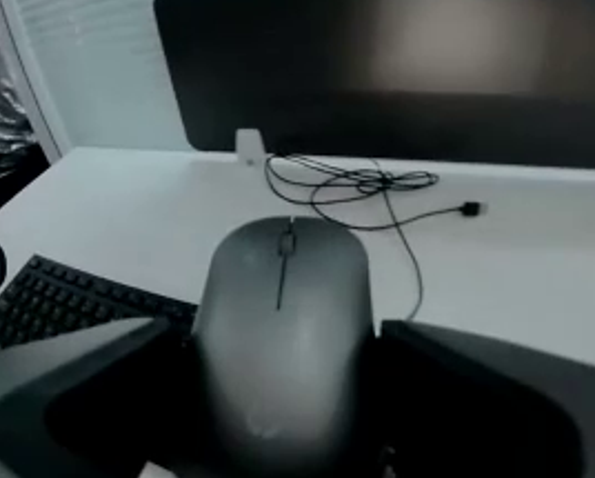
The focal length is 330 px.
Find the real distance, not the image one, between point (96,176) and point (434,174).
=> around 514 mm
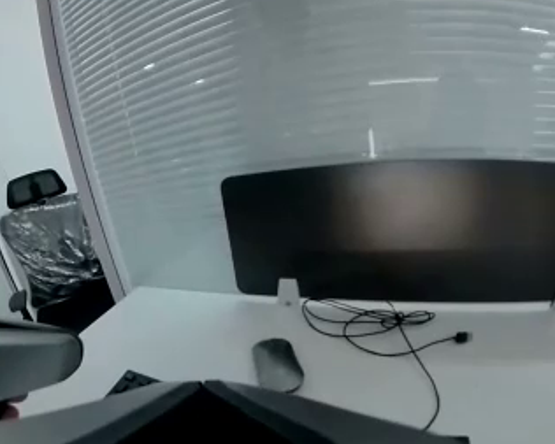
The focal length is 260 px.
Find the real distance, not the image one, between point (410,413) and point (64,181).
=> around 1771 mm
